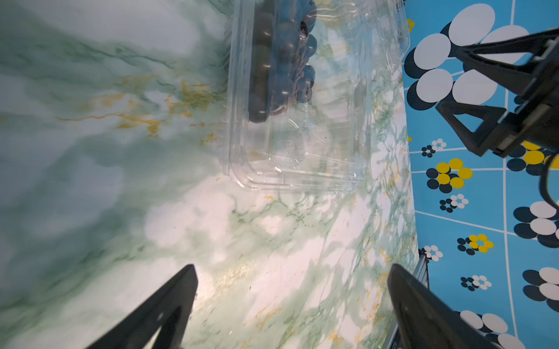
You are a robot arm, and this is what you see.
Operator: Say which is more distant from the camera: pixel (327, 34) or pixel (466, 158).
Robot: Pixel (466, 158)
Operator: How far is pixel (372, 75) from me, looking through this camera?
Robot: 36.6 cm
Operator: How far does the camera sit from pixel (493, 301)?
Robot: 51.2 cm
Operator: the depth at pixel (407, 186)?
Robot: 50.5 cm
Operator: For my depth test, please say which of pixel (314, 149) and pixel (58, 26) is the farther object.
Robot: Pixel (314, 149)
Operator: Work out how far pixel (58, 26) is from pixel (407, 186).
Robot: 59.5 cm
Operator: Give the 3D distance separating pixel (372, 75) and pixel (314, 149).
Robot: 22.7 cm
